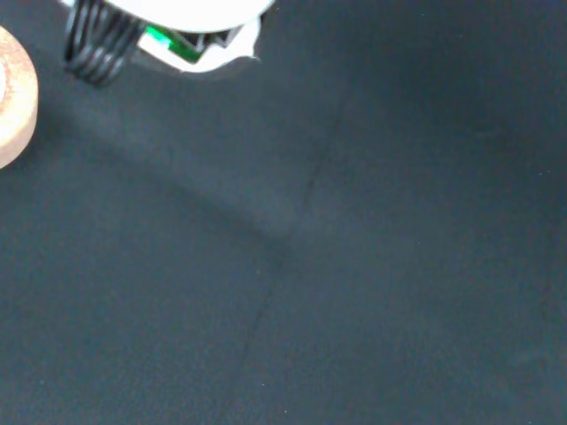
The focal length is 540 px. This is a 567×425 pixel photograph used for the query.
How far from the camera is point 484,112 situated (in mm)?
441

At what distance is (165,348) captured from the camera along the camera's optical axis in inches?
11.21

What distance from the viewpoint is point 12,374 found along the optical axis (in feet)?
0.83

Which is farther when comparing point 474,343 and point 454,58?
point 454,58

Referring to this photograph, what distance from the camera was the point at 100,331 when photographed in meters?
0.27

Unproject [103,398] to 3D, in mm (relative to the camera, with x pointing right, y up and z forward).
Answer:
(-89, -91, 266)

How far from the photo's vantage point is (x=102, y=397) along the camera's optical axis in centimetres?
26.6

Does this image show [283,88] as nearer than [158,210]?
No

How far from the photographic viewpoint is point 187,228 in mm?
306

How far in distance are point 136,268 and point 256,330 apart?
0.08 metres

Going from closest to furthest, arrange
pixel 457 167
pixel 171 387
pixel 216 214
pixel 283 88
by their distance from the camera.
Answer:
pixel 171 387
pixel 216 214
pixel 283 88
pixel 457 167

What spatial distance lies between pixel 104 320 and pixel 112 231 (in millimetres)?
46

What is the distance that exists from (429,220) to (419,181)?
1.17 inches

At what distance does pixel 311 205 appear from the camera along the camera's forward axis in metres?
0.35

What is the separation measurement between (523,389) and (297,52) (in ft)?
0.94

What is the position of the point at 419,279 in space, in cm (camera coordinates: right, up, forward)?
(9.1, -4.5, 37.1)

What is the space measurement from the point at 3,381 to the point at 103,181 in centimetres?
10.8

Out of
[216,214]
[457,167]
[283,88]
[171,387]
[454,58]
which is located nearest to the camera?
[171,387]

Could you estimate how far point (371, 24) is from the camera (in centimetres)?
40.9

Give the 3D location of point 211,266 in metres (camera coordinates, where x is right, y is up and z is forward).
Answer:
(-0.042, -0.030, 0.307)

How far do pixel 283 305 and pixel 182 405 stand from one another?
0.08m

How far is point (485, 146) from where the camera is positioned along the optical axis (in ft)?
1.42
